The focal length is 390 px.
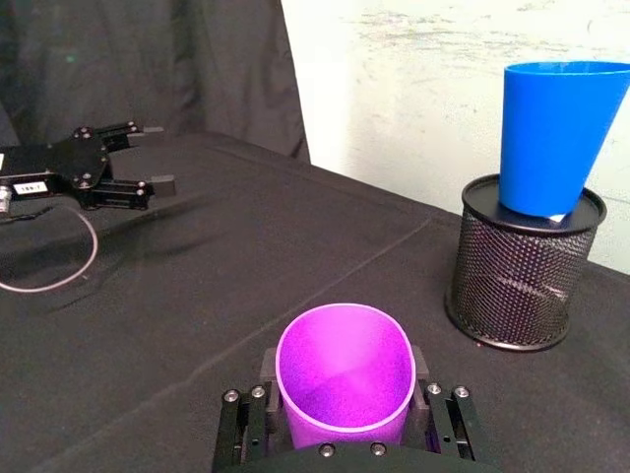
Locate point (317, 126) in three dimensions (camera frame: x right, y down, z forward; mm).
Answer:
(8, -286, 1004)

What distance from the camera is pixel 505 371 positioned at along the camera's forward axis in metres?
0.253

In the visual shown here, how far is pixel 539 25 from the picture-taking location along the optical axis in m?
0.537

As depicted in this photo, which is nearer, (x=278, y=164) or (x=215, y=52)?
(x=278, y=164)

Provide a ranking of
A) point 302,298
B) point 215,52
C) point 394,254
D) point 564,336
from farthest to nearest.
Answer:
point 215,52 → point 394,254 → point 302,298 → point 564,336

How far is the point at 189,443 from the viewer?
22.3 centimetres

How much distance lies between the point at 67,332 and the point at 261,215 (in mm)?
236

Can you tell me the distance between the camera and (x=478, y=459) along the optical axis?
11.5 cm

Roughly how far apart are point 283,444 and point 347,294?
15.9 cm

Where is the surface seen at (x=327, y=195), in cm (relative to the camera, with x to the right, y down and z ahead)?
(1.7, -5.5, 51.1)

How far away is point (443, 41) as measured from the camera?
65.8cm

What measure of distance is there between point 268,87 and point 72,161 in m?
0.598

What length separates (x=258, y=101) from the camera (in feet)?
2.819

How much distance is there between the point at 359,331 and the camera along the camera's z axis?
0.543ft

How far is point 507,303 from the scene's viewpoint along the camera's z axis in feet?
0.826

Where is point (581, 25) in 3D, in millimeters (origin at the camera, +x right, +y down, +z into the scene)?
(348, -277, 502)

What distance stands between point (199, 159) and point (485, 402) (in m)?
0.582

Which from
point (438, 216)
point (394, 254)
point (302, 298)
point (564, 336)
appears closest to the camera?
point (564, 336)

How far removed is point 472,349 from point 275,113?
730mm

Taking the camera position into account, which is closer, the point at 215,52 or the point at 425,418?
the point at 425,418

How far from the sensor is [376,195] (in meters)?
0.499

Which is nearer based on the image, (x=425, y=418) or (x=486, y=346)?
(x=425, y=418)

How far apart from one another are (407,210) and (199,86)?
56.8 centimetres
